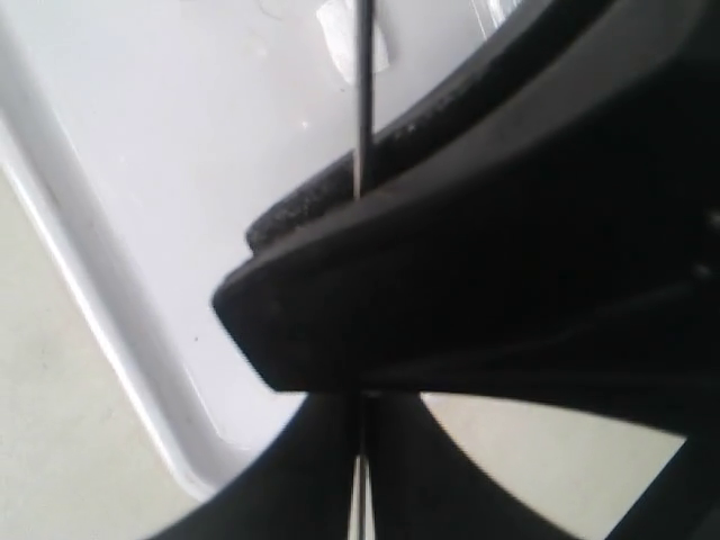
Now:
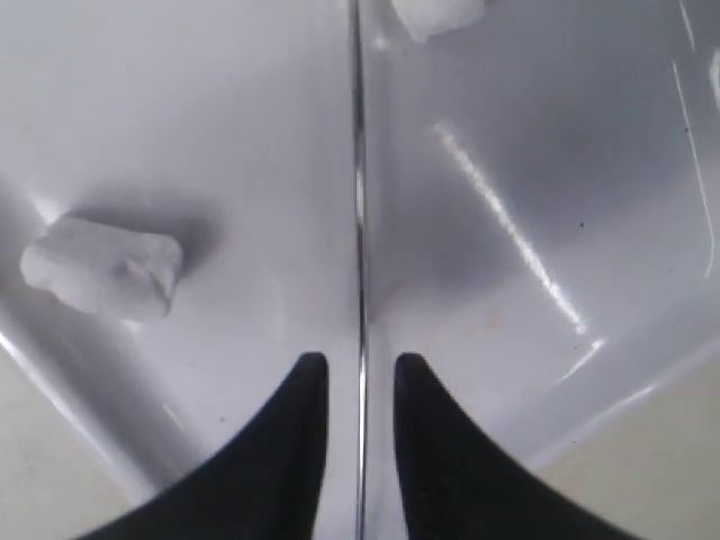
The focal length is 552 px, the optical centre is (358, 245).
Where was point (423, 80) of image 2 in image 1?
[349, 110]
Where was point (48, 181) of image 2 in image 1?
[99, 145]
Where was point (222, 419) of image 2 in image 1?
[196, 337]
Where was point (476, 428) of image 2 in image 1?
on the gripper
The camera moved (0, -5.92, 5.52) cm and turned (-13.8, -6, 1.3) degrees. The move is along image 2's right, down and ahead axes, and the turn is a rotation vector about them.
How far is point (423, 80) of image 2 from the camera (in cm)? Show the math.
Same point in image 1: (349, 110)
Lens distortion: small
Without the rotation = (349, 110) rotated by (13.8, 6, -1.3) degrees = (404, -44)
Shift in y = -44 - 80 = -124 px
Pixels from centre = -44 - 245 = -289 px
Depth = (focal length * move down - pixels from centre * move ahead) / shift = (552 * (-5.92) - (-289) * 5.52) / (-124) = (-3267.84 - (-1595.28)) / (-124) = -1672.56 / (-124) = 13.5 cm
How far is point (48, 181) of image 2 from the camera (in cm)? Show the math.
Same point in image 1: (99, 145)
Lens distortion: small
Without the rotation = (99, 145) rotated by (13.8, 6, -1.3) degrees = (147, 12)
Shift in y = 12 - 181 = -169 px
Pixels from centre = 12 - 245 = -233 px
Depth = (focal length * move down - pixels from centre * move ahead) / shift = (552 * (-5.92) - (-233) * 5.52) / (-169) = (-3267.84 - (-1286.16)) / (-169) = -1981.68 / (-169) = 11.7 cm
